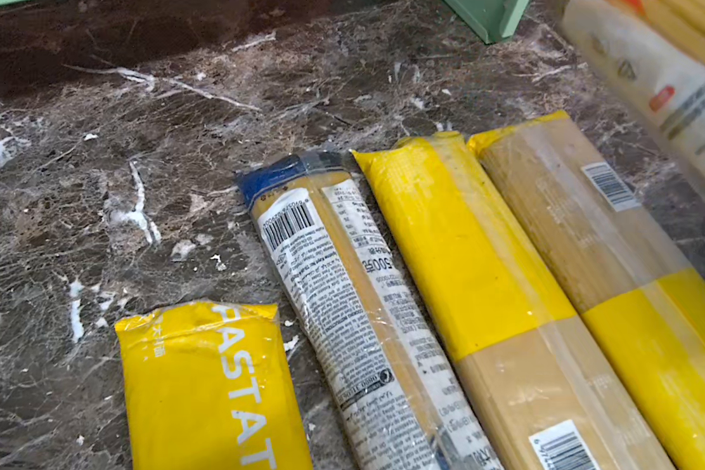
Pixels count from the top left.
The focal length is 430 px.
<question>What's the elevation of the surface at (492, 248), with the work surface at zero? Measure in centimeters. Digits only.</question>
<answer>2.9</answer>
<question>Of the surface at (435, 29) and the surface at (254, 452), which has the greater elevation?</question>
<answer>surface at (254, 452)</answer>
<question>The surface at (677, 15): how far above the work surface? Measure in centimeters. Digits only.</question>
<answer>15.8</answer>
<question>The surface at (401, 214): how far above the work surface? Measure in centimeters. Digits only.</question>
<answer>2.4</answer>
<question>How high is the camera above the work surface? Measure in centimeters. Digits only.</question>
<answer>24.2</answer>
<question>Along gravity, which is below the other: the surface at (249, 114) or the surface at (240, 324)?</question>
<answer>surface at (249, 114)</answer>
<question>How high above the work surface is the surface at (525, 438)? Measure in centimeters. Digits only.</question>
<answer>2.4</answer>
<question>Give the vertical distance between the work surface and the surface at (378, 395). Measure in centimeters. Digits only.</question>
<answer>3.3</answer>
